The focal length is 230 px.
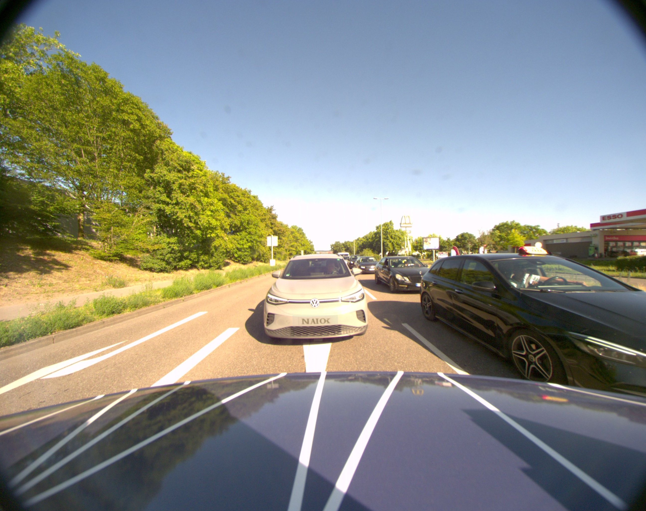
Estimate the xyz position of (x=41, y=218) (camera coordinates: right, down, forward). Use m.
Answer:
(-12.98, -1.79, 10.40)

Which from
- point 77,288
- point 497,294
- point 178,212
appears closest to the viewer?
point 497,294

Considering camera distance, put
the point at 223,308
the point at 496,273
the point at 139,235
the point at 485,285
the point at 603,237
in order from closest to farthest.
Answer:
the point at 496,273 < the point at 485,285 < the point at 223,308 < the point at 139,235 < the point at 603,237

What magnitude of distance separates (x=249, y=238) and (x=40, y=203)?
18550mm

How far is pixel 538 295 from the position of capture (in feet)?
11.7

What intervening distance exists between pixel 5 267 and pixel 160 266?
5919 millimetres

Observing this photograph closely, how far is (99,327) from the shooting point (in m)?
5.50

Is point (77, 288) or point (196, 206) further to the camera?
point (196, 206)

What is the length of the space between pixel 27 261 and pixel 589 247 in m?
59.1

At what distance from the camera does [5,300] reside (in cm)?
732

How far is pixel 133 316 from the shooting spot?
258 inches

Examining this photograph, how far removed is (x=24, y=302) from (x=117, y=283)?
373 cm

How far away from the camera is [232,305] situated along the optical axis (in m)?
8.43

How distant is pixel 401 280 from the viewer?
8.72 m

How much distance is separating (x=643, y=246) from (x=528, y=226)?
28.7 metres

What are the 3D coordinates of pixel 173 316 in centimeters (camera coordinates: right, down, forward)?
(-472, 180, 708)

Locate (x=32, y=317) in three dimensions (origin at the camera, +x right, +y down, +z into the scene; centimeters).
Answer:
(-770, 156, 597)

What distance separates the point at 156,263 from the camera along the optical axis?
14.4m

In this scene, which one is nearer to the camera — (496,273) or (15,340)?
(496,273)

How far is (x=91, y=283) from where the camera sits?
10448mm

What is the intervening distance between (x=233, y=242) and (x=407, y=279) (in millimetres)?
18636

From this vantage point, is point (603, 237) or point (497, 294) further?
point (603, 237)

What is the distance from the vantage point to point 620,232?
113ft
